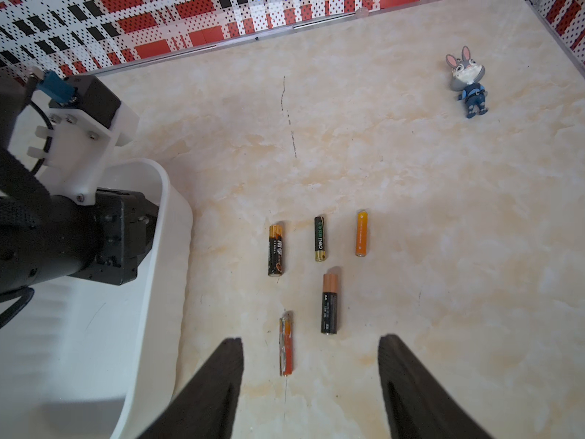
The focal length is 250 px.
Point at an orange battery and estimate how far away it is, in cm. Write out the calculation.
Location: (362, 218)
Endpoints: (361, 256), (362, 210)
Size in pixels = √((362 - 361)² + (256 - 210)²) = 46 px
Actual size ≈ 4.5 cm
Distance = focal length · actual size / size in pixels = 250 · 4.5 / 46 = 24.5 cm
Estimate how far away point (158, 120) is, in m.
0.38
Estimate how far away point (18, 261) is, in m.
0.14
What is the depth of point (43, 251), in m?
0.16
